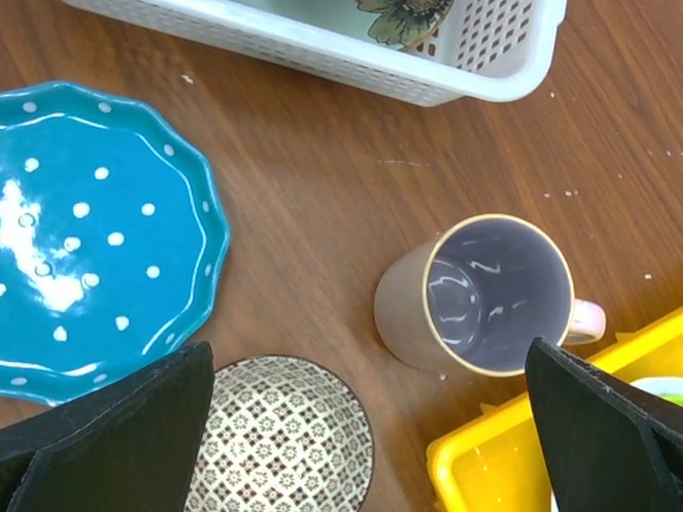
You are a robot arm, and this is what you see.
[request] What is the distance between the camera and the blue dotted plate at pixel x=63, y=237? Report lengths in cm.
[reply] About 35.3 cm
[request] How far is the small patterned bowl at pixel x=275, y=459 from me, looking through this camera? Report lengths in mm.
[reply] About 303 mm
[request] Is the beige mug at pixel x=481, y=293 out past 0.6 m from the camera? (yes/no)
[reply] No
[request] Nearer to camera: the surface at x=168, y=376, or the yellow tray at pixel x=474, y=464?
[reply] The surface at x=168, y=376
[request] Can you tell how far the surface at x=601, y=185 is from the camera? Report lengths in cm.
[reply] About 43.6 cm
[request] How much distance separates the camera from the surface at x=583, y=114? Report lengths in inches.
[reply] About 17.5 in
